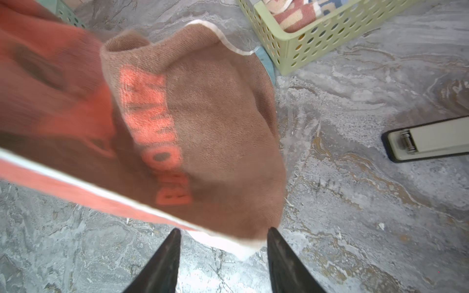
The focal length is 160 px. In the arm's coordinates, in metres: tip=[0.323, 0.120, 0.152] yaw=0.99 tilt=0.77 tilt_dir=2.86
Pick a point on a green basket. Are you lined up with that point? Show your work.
Green basket: at (293, 49)
Where the gripper would land if it went straight down: (250, 210)
Error right in the image ≈ 0.067 m
Error up in the image ≈ 0.175 m
Image right, in the arm's axes = (cos(yaw), sin(yaw)) = (cos(0.99), sin(0.99)) = (0.549, 0.836)
Image up, in the arm's axes = (-sin(yaw), cos(yaw)) = (-0.836, 0.549)
Move = error right × image right + error up × image up = 0.067 × (0.549, 0.836) + 0.175 × (-0.836, 0.549) = (-0.110, 0.152) m
New position = tip + move = (0.323, 0.120) + (-0.110, 0.152) = (0.213, 0.272) m
Length of the move = √((-0.110)² + 0.152²) = 0.188 m
Lined up (within 0.02 m)? 0.188 ≥ 0.02, so no
